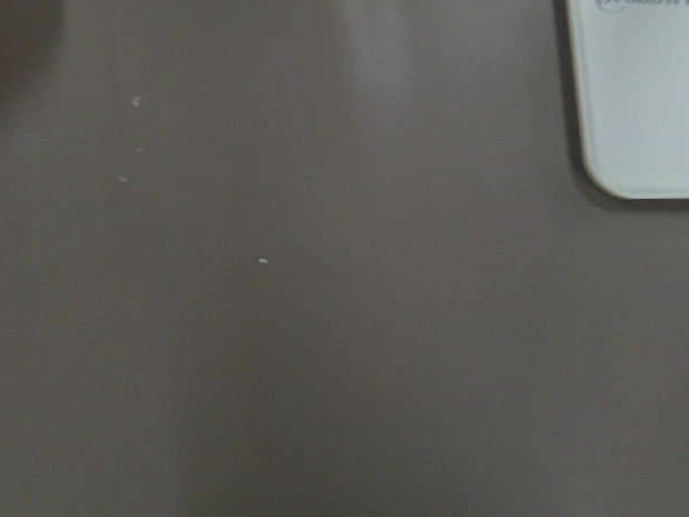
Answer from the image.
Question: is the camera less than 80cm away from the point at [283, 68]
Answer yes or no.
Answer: yes

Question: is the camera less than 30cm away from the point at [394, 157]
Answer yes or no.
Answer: no

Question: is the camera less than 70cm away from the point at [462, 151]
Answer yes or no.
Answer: yes

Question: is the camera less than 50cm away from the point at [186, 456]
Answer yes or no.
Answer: yes

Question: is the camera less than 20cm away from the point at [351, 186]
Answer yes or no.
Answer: no

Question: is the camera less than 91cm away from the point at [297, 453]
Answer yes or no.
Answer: yes

